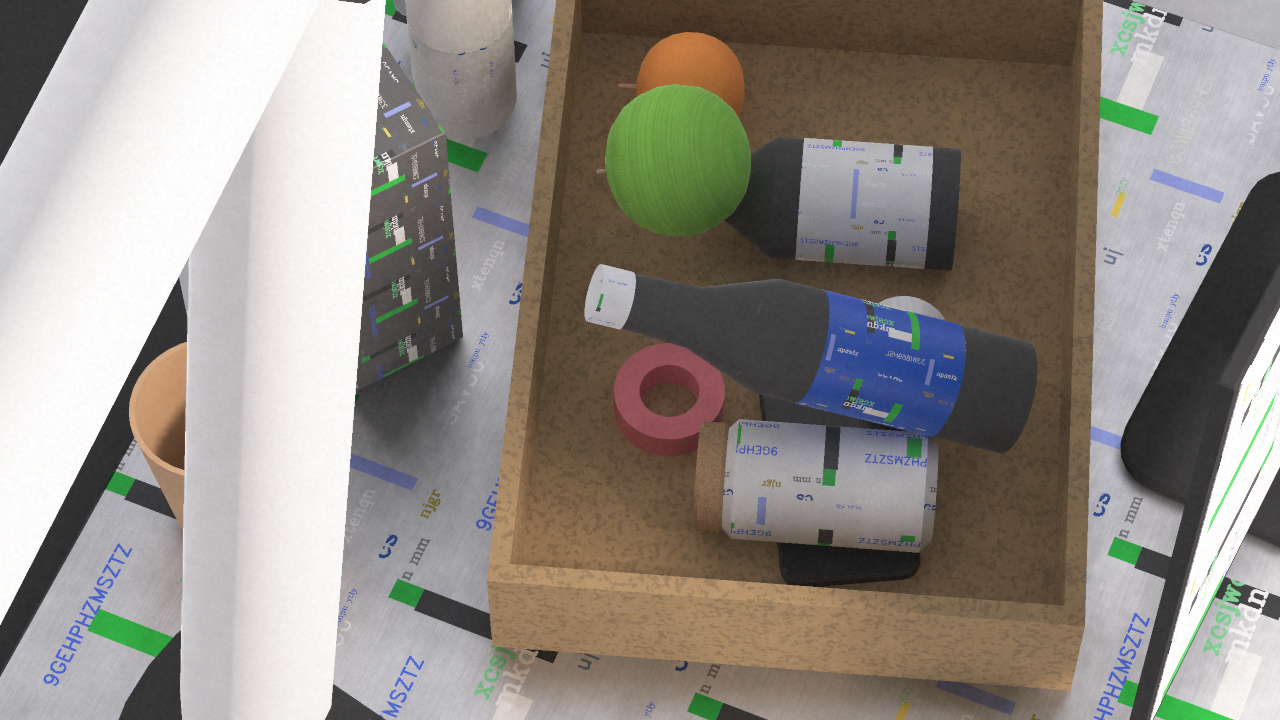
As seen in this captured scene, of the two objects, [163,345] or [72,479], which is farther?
[163,345]

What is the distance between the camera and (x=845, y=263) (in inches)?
81.34

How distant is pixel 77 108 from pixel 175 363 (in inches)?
27.74

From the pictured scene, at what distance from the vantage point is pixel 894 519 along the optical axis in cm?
193.0

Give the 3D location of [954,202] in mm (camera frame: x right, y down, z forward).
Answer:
(168, -84, 2011)

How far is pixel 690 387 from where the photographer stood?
2.023 metres

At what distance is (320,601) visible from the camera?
5.309 ft

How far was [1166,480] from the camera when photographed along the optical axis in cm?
198.9

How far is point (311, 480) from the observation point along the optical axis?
5.048 ft

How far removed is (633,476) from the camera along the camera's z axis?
6.559 ft

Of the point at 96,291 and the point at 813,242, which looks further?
the point at 813,242

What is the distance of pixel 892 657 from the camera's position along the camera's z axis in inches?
75.71

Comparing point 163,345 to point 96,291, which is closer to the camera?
point 96,291

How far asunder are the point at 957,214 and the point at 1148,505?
18.5 cm

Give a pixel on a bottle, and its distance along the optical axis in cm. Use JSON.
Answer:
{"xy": [852, 202], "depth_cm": 201.3}

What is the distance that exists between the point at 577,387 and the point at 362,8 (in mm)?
709

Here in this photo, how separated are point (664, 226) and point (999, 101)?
24.7cm

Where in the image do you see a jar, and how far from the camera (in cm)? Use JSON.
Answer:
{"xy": [816, 485], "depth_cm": 192.8}

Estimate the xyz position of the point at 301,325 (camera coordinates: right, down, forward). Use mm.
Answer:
(-131, -13, 1456)
